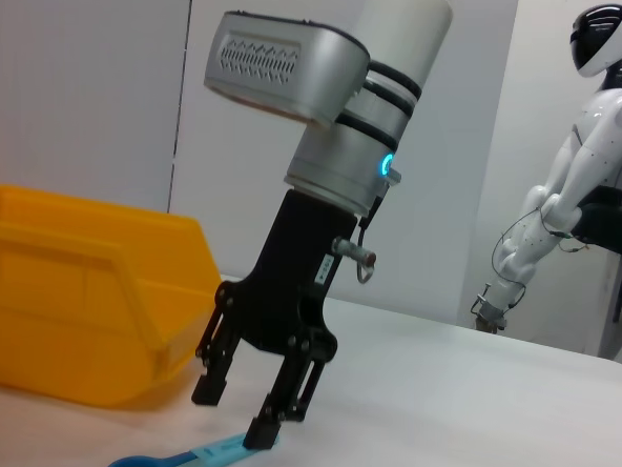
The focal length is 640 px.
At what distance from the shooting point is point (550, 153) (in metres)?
2.355

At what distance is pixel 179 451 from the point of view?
0.407m

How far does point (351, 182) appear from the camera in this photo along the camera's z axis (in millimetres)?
383

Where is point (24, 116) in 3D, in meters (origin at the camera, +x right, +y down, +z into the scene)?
(-0.259, -0.106, 0.581)

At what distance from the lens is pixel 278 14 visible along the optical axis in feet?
2.623

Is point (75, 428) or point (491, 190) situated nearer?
point (75, 428)

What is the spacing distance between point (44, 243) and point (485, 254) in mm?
2215

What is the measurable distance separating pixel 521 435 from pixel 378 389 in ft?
0.388

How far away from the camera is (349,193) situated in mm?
383

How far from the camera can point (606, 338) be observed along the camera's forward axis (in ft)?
6.383

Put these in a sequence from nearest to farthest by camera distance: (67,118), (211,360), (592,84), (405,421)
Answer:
(211,360) < (405,421) < (67,118) < (592,84)

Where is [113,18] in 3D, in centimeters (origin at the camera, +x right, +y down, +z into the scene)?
(-20.8, -22.7, 68.0)

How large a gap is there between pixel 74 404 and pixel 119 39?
0.415 m

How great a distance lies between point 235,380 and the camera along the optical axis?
1.726 ft

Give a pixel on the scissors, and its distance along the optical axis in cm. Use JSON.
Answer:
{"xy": [177, 462], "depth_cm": 38.2}

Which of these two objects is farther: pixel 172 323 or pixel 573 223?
pixel 573 223

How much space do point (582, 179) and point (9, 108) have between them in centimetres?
162.0

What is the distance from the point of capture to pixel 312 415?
0.484m
